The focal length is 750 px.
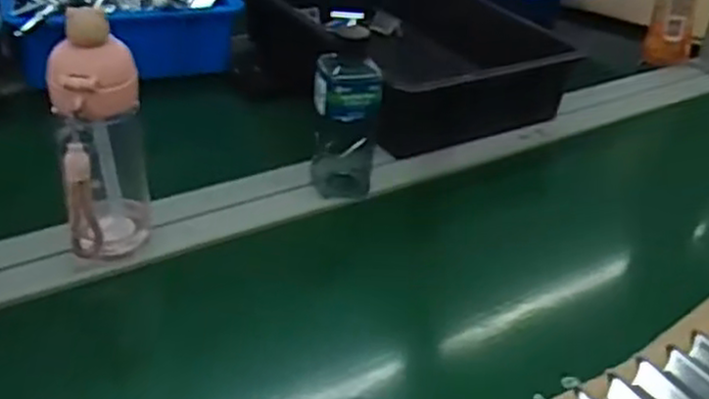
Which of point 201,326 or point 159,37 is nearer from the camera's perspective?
point 201,326

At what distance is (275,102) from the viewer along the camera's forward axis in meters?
0.952

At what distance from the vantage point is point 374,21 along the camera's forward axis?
1199mm

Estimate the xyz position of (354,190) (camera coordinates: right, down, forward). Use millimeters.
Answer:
(1, -10, 783)

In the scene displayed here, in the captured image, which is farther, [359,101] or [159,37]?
[159,37]

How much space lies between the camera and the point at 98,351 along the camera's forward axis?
74.3 cm

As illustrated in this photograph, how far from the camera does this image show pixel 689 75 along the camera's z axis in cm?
115.3

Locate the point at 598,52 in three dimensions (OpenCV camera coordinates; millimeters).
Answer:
(436, -263, 1345)

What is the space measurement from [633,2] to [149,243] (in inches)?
36.77

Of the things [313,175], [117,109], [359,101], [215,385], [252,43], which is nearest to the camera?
[117,109]

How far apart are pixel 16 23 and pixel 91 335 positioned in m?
0.393

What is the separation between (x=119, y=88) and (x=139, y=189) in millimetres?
113

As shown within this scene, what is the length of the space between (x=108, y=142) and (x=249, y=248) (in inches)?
8.53

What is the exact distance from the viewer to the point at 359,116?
71.9 cm

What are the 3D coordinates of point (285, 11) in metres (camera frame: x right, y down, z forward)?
(-0.089, -0.242, 0.966)

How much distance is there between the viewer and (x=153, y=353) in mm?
796

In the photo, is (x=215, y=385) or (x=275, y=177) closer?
(x=275, y=177)

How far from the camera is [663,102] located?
112.3 centimetres

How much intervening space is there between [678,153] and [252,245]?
74.7 centimetres

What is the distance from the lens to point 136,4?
3.245 feet

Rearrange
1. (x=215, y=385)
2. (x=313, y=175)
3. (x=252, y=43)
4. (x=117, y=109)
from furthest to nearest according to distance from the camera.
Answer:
1. (x=252, y=43)
2. (x=215, y=385)
3. (x=313, y=175)
4. (x=117, y=109)

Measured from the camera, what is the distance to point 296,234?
84.4cm

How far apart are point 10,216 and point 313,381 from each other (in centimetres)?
55.7
